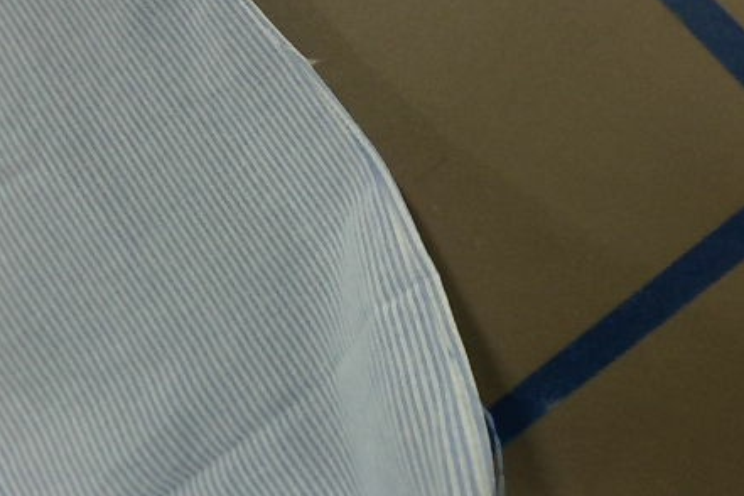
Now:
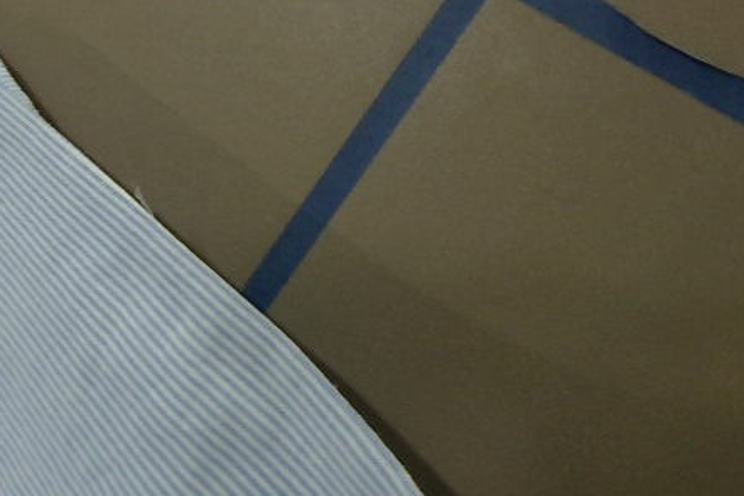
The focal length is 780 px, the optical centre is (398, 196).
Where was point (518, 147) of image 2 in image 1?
out of view
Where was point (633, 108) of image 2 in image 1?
out of view
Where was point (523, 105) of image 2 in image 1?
out of view
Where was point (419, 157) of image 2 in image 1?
out of view
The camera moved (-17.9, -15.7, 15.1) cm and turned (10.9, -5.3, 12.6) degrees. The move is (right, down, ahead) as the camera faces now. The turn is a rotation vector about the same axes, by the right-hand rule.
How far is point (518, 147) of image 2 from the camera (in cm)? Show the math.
In image 1: out of view, so can't triangulate
Estimated depth ≈ 19.1 cm
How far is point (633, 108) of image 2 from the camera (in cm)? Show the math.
In image 1: out of view, so can't triangulate
Estimated depth ≈ 18.2 cm
